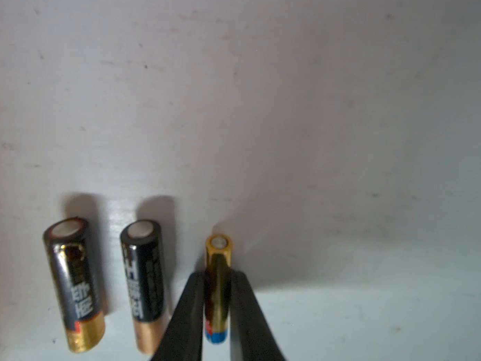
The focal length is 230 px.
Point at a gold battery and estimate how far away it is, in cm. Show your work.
Position in the image: (218, 242)
Edge pixels: (217, 343), (219, 234)
Size in pixels = √((219 − 217)² + (343 − 234)²) = 109 px
Actual size ≈ 4.1 cm
Depth = focal length × actual size ÷ size in pixels = 230 × 4.1 ÷ 109 = 8.7 cm
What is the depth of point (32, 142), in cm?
7.7
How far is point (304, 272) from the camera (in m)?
0.091
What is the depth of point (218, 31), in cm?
6.7
